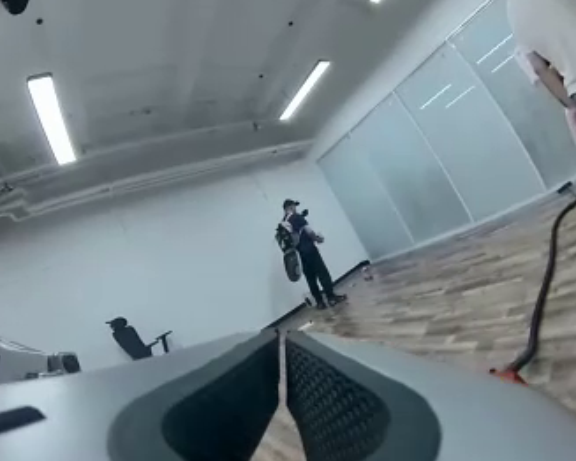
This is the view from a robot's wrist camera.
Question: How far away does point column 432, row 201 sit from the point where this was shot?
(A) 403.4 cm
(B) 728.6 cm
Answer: A

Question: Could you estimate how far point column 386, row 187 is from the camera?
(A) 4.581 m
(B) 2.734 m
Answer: A

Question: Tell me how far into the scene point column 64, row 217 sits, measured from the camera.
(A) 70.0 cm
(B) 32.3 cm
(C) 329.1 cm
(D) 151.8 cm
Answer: C

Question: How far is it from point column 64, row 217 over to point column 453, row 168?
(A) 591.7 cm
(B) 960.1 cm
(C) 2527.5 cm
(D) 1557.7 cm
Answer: A

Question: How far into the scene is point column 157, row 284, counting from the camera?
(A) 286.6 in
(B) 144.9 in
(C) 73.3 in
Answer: B

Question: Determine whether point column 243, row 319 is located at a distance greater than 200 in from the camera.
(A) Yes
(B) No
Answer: B

